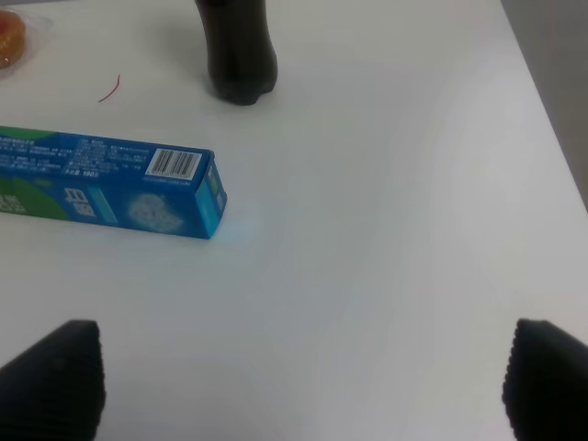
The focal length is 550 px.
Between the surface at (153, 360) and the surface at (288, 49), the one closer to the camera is the surface at (153, 360).
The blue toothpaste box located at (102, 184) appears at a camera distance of 39.6 cm.
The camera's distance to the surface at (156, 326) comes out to 38.5 cm.
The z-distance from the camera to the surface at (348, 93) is 51.6 cm.
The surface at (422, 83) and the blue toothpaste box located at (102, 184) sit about 30.2 cm from each other.
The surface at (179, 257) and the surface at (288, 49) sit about 25.9 cm from each other.
